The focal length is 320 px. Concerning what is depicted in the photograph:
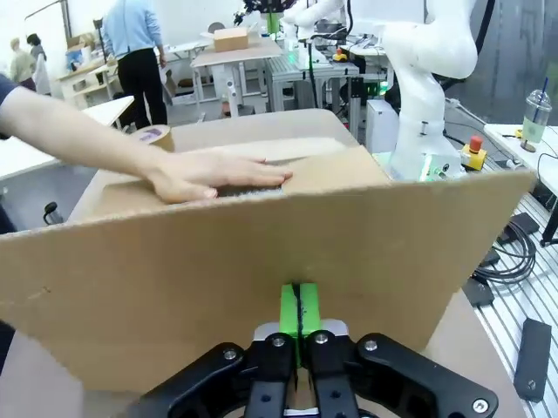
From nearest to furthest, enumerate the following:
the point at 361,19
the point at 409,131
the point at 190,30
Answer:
the point at 409,131 → the point at 361,19 → the point at 190,30

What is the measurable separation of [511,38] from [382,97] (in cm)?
185.4

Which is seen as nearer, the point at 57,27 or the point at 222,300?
the point at 222,300

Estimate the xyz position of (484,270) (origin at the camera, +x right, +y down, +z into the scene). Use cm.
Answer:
(38.1, 10.6, 48.6)

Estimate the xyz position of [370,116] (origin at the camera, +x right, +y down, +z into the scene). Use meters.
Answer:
(0.636, -0.661, 2.029)

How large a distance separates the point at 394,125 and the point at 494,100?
2030 mm

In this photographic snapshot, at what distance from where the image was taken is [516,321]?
0.417 m

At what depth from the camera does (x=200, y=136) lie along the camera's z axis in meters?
0.747

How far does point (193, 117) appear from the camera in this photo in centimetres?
349.2

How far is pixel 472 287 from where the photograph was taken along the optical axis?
476 mm

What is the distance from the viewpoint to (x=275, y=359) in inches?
3.80

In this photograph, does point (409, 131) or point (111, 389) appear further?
point (409, 131)

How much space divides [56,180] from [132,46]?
1614mm

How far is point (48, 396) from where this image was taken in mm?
244

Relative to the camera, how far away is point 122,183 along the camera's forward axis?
394 mm

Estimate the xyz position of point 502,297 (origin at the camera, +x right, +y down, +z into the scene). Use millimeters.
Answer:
(415, 156, 461)

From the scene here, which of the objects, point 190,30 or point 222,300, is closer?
point 222,300

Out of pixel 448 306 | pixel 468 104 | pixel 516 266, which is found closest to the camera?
pixel 448 306

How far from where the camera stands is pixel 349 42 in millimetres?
2279

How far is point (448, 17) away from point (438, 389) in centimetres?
67.4

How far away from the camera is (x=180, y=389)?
8.5 cm

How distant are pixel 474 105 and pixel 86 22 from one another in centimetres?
582.3

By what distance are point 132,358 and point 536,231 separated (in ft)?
2.678
